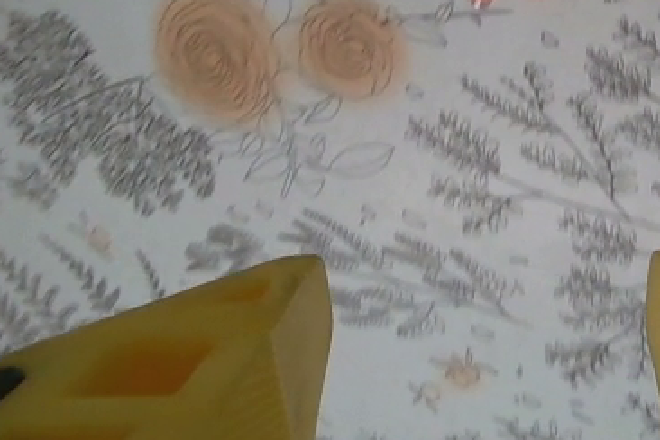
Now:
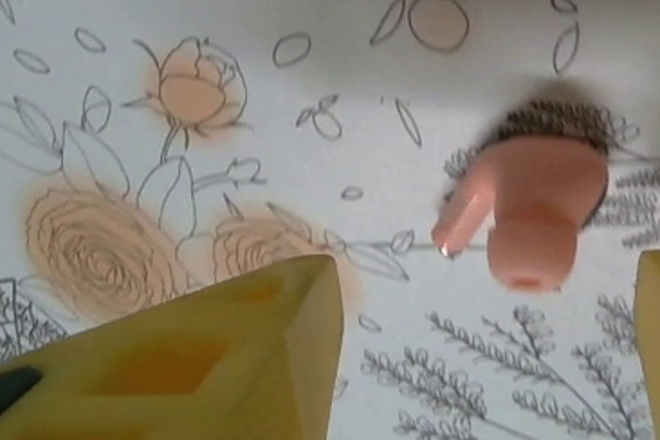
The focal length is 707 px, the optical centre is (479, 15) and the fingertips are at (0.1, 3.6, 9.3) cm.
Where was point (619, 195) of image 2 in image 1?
out of view
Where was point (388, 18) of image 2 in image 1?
out of view
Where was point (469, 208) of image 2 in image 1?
out of view
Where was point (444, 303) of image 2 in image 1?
[472, 65]
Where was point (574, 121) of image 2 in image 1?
out of view
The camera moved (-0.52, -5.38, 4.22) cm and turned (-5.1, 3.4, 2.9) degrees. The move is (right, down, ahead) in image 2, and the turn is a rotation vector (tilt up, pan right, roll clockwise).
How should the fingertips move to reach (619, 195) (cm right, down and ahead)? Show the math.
Same point in image 1: out of view, so can't triangulate
Estimated depth ≈ 10.6 cm
Right of the camera = (x - centre x) · depth / focal length = (619 - 479) · 10.6 / 707 = 2.1 cm
Down from the camera = (y - centre y) · depth / focal length = (195 - 15) · 10.6 / 707 = 2.7 cm
Offset = (right, down, depth) - fingertips = (2.1, 2.7, 10.6) - (0.1, 3.6, 9.3) = (2.0, -0.9, 1.3) cm
Would closing now pinch that exact spot? maybe
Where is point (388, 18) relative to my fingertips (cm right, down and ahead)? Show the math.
Same point in image 1: out of view, so can't triangulate
Estimated depth ≈ 10.5 cm
Right of the camera = (x - centre x) · depth / focal length = (388 - 479) · 10.5 / 707 = -1.4 cm
Down from the camera = (y - centre y) · depth / focal length = (18 - 15) · 10.5 / 707 = 0.0 cm
Offset = (right, down, depth) - fingertips = (-1.4, 0.0, 10.5) - (0.1, 3.6, 9.3) = (-1.5, -3.6, 1.2) cm
Would closing now pinch that exact spot? no
